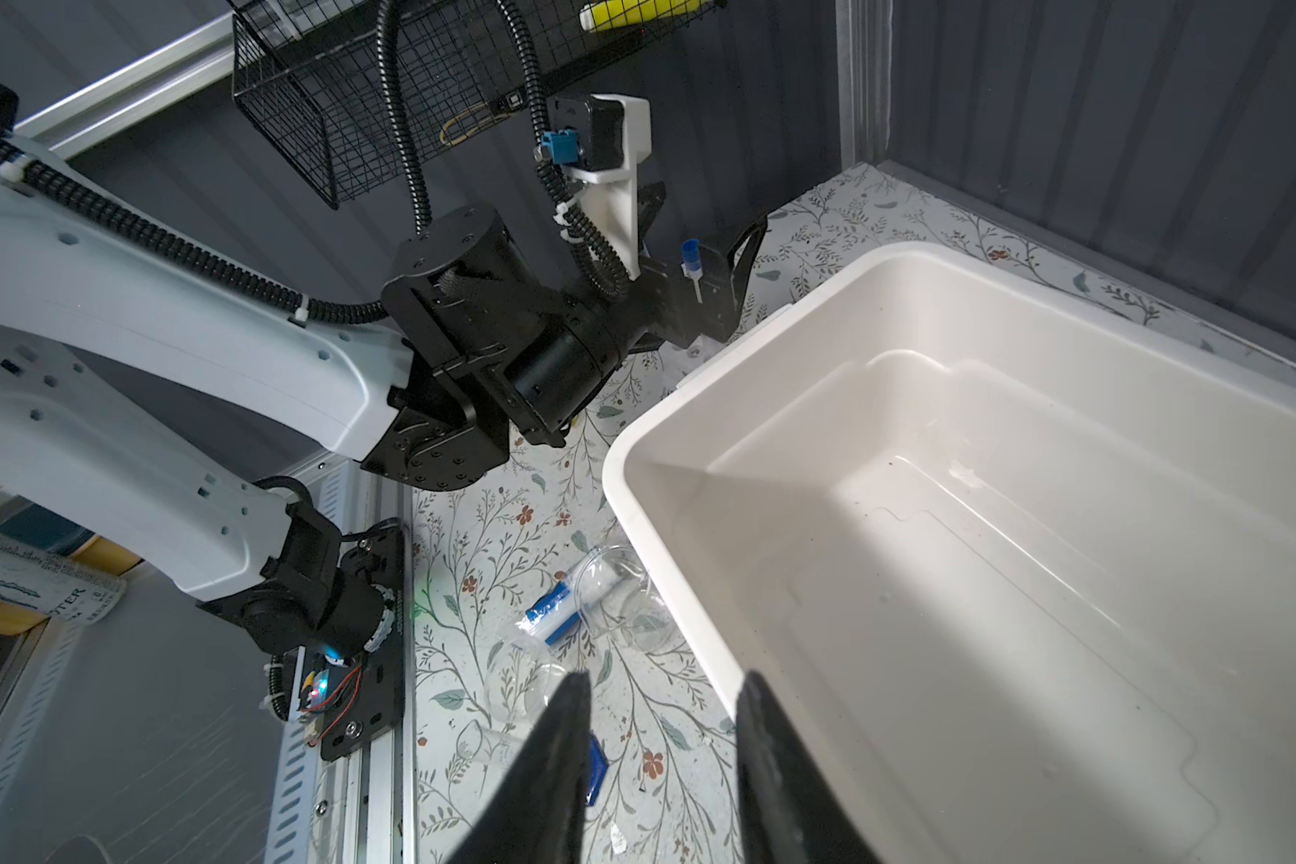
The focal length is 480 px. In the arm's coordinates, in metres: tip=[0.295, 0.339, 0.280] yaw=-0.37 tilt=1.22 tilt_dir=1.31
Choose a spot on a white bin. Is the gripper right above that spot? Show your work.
White bin: at (1027, 535)
Going straight down, the gripper lands at: (789, 822)
Offset right in the image ≈ 0.182 m
Offset up in the image ≈ 0.134 m
Image right, in the arm's axes = (cos(yaw), sin(yaw)) = (cos(-0.37), sin(-0.37)) = (0.932, -0.362)
Image up, in the arm's axes = (-sin(yaw), cos(yaw)) = (0.362, 0.932)
Move = offset right · image right + offset up · image up = 0.182 · (0.932, -0.362) + 0.134 · (0.362, 0.932) = (0.218, 0.059) m
New position = tip + move = (0.295, 0.339) + (0.218, 0.059) = (0.513, 0.398) m
Distance to move = √(0.218² + 0.059²) = 0.226 m
Lined up (within 0.02 m)? 0.226 ≥ 0.02, so no
